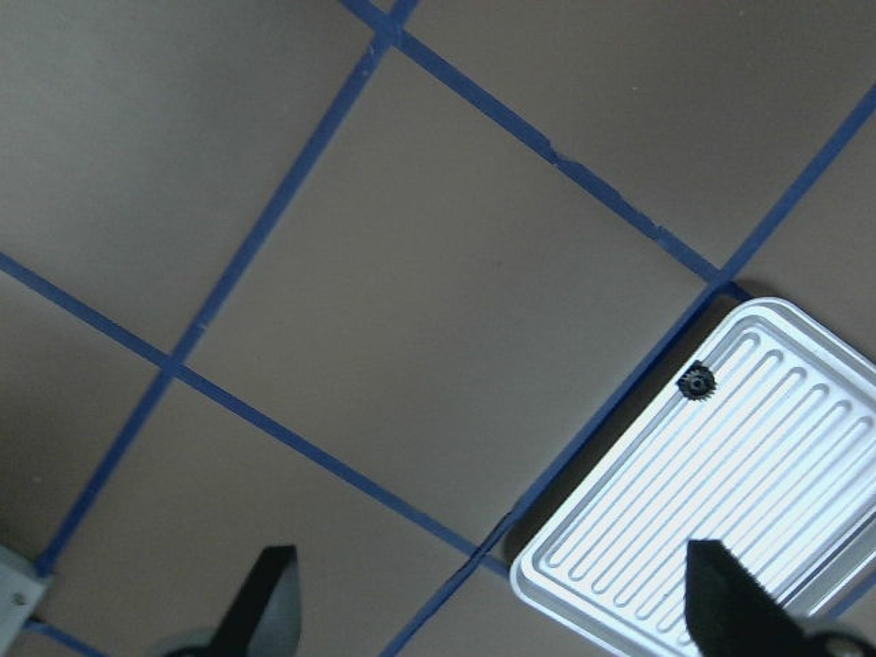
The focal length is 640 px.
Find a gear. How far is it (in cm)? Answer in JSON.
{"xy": [698, 383], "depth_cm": 38.7}
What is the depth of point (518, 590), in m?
0.429
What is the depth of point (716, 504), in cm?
42.2
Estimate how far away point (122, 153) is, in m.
0.364
